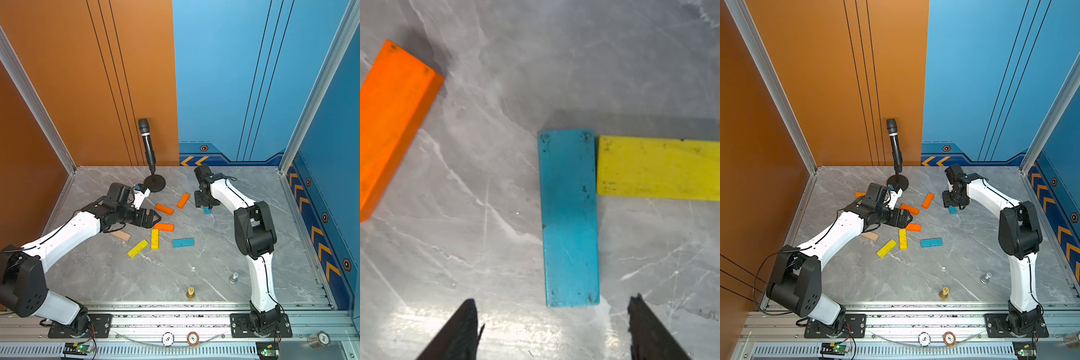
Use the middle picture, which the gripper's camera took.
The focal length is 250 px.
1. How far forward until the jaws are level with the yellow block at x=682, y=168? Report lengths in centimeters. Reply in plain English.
About 5.6 cm, forward only.
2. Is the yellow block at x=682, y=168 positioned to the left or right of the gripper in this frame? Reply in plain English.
For the yellow block at x=682, y=168, it's right.
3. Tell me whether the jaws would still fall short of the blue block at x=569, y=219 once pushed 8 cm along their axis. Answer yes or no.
No.
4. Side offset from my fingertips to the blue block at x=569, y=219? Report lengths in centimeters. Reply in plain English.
Roughly 0.7 cm right.
